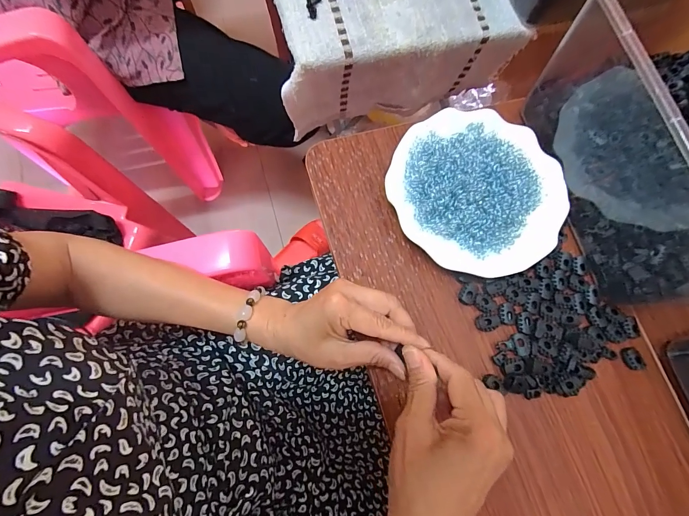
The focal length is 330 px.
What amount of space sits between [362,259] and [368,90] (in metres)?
0.305

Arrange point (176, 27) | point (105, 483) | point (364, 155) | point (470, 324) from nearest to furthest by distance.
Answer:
point (105, 483) → point (470, 324) → point (364, 155) → point (176, 27)

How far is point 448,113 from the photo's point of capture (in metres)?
0.363

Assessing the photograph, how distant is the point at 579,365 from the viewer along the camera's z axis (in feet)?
1.057

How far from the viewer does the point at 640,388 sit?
1.082 ft

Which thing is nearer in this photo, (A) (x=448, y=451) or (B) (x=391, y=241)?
(A) (x=448, y=451)

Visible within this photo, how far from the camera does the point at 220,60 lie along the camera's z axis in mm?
528

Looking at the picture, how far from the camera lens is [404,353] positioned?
0.264 m

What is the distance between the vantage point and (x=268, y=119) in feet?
1.887

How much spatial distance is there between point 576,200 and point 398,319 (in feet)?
0.837

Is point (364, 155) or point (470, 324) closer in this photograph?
point (470, 324)

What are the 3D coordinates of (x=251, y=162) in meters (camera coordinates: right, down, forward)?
(-0.257, -0.265, 0.926)

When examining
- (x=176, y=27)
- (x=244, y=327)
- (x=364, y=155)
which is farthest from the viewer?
(x=176, y=27)

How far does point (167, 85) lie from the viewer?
51.5cm

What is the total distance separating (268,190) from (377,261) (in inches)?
25.81

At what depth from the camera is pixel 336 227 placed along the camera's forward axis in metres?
0.352

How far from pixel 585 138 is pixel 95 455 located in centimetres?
52.5

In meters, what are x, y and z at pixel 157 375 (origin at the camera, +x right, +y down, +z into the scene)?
(-0.187, 0.118, 0.336)

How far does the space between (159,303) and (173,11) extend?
470mm

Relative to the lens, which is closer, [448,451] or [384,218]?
[448,451]

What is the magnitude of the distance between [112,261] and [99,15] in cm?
40.0

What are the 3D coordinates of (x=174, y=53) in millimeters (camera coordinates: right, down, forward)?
(-254, -306, 499)

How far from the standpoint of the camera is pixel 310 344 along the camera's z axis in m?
0.284
